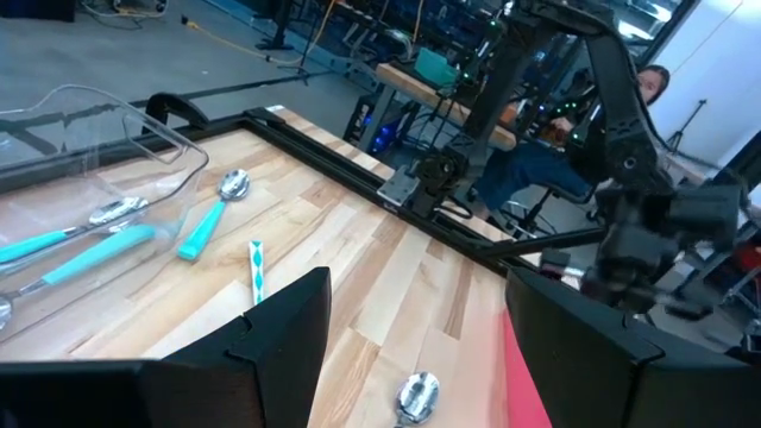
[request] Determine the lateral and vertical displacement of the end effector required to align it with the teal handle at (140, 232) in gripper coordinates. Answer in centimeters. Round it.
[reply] Left 26 cm and down 9 cm
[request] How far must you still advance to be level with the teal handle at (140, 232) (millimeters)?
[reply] 266 mm
